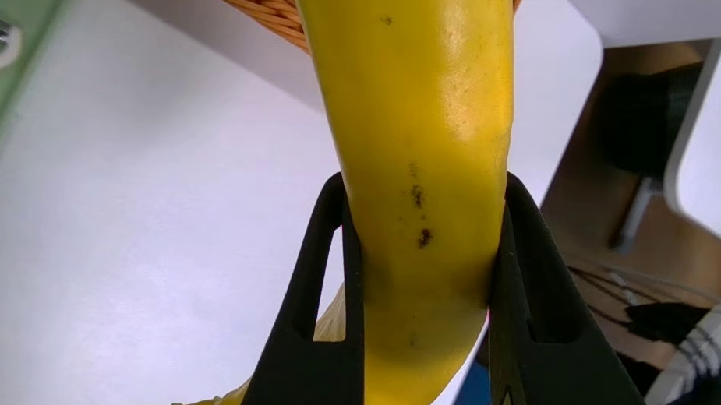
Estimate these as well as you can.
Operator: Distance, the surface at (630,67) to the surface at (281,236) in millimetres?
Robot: 1527
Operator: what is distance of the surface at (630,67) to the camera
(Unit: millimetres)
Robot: 1525
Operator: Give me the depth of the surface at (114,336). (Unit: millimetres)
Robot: 315
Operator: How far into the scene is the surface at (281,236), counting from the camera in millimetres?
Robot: 359
